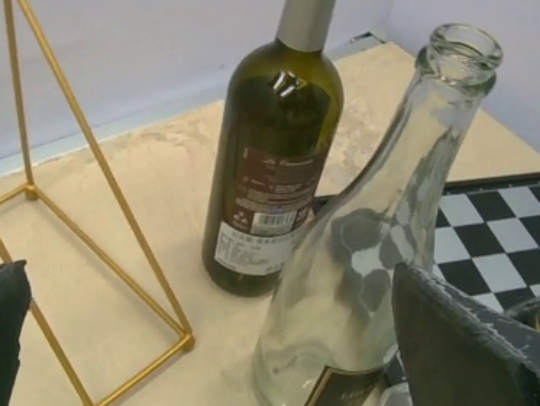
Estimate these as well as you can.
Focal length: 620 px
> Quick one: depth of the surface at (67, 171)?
55.6 cm
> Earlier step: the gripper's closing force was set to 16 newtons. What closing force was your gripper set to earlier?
My gripper's closing force was set to 16 newtons.
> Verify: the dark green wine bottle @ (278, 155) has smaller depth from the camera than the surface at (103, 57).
yes
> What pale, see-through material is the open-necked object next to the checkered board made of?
Glass
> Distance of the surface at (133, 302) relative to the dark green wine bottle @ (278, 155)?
18.1 cm
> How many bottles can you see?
Two
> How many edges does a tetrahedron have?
Six edges
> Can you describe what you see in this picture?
A dark wine bottle with a label and a clear glass bottle stand on a pale surface, with a gold wire frame on the left and a black-and-white checkered board on the right.
